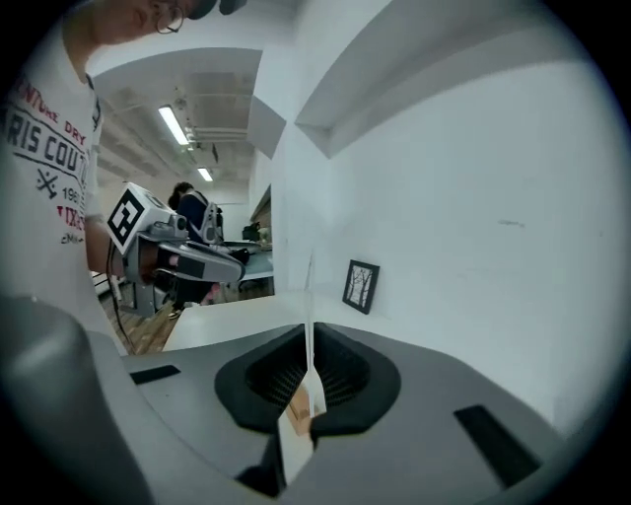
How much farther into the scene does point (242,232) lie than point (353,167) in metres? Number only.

4.262

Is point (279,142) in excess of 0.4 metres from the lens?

Yes

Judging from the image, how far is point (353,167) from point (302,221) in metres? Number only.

0.277

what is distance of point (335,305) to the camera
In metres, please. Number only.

0.490

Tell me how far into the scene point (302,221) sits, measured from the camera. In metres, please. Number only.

0.586

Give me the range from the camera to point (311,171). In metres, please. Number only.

0.570

